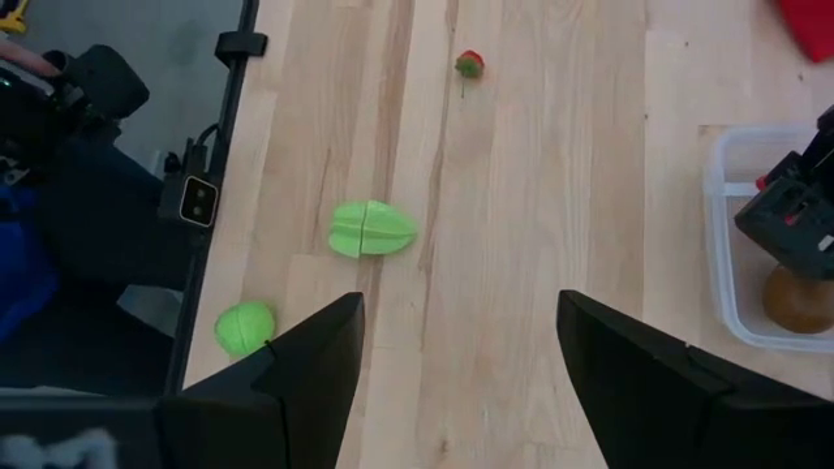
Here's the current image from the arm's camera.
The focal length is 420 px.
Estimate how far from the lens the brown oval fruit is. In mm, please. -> ~309 mm
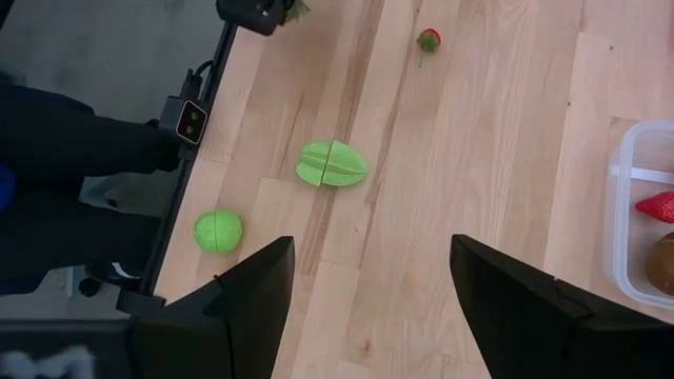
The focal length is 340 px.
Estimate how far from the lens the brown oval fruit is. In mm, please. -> ~317 mm
